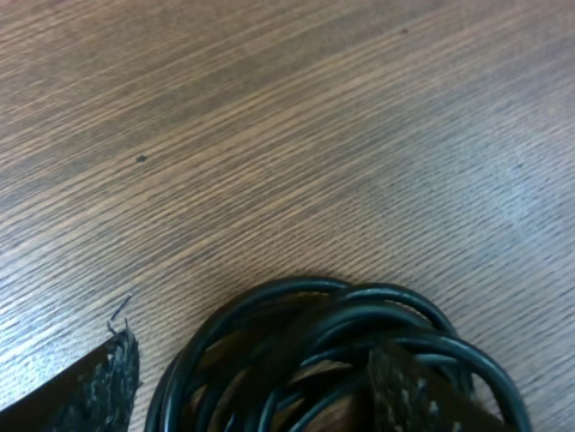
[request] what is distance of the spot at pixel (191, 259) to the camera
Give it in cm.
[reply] Around 14 cm
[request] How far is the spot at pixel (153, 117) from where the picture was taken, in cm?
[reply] Around 14 cm
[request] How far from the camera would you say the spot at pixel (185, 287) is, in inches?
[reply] Around 5 in
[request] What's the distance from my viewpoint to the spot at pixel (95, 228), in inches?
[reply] Around 5 in
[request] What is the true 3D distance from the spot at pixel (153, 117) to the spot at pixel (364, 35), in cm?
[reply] Around 9 cm
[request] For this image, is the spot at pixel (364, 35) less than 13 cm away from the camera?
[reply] No
